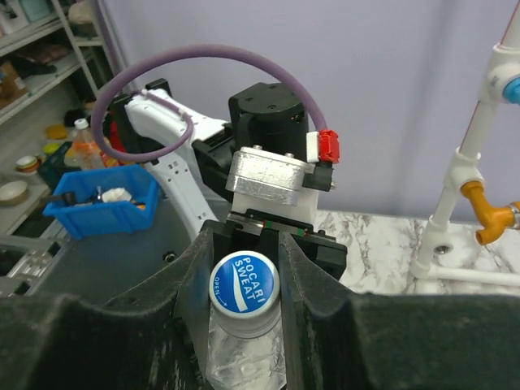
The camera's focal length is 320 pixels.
**Question:** how far sideways is the orange tap from the tool tip
**Answer:** right by 305mm

**Question:** How far should the hand move laterally to line up with the bottle at (242, 325)?
**Answer:** left by 2mm

**Question:** What is the distance between the camera and the bottle at (242, 325)?
**Answer:** 119mm

